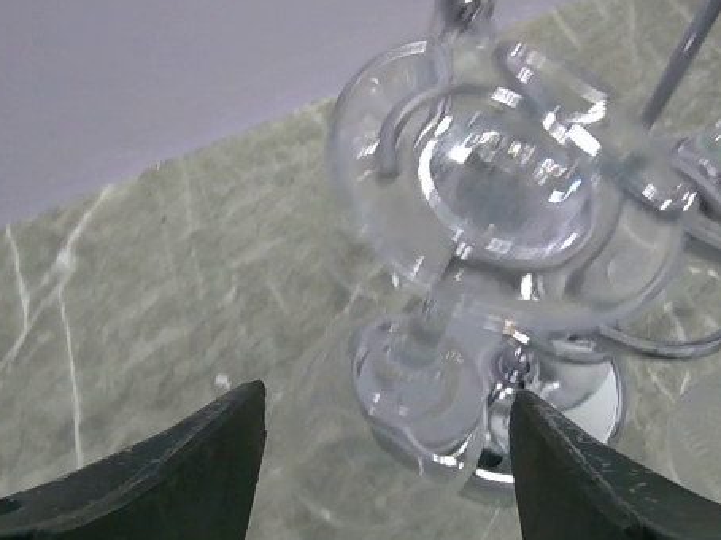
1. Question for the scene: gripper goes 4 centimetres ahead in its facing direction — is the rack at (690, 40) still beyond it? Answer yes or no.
Yes.
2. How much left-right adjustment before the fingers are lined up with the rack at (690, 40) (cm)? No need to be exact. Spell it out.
Eight centimetres right.
